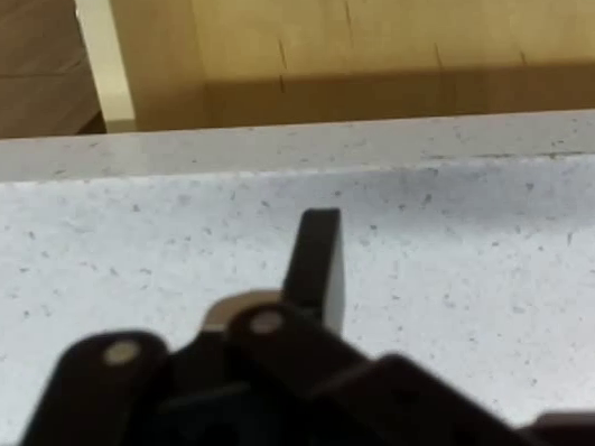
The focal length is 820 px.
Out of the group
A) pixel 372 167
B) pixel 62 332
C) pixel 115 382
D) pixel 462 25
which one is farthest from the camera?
pixel 462 25

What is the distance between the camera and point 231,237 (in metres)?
0.27

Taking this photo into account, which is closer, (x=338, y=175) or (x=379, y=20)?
(x=338, y=175)

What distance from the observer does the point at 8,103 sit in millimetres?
428

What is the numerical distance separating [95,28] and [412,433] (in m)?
0.26

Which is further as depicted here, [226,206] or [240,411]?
[226,206]

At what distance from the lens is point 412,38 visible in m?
0.38

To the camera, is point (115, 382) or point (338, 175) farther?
point (338, 175)

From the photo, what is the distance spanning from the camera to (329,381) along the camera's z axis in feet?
0.33

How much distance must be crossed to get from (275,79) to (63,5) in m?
0.27

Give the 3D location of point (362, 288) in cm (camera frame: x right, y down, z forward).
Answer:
(2.1, 2.1, 26.9)

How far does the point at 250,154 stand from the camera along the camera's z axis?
0.27 m

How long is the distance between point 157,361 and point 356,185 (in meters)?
0.15

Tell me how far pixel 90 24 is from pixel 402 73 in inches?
5.83

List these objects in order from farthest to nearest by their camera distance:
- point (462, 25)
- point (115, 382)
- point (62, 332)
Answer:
point (462, 25)
point (62, 332)
point (115, 382)

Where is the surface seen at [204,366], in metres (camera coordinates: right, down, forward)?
(-0.013, 0.020, 0.119)

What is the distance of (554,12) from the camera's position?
364 mm

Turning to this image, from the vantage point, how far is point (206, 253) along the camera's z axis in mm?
270

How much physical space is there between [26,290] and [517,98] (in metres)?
0.23

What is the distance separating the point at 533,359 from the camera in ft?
0.89

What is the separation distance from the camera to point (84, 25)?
316 mm

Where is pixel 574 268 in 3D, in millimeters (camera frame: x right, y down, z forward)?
(88, 15, 253)

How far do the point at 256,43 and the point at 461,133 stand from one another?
0.17m
